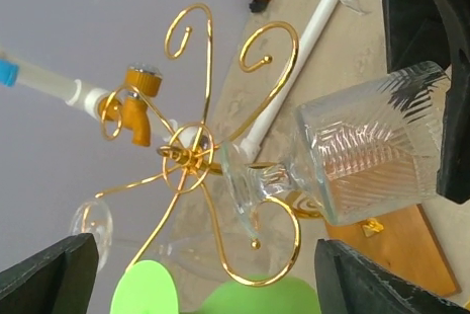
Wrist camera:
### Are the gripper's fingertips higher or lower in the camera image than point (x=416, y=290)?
The gripper's fingertips are higher in the camera image.

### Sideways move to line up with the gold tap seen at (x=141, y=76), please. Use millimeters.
The off-center distance of the gold tap seen at (x=141, y=76) from the gripper centerline is 80 millimeters to the left.

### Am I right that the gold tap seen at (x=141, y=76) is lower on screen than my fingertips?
No.

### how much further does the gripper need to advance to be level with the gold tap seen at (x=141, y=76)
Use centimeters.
The remaining forward travel before the fingers are even with the gold tap seen at (x=141, y=76) is 28.9 centimeters.

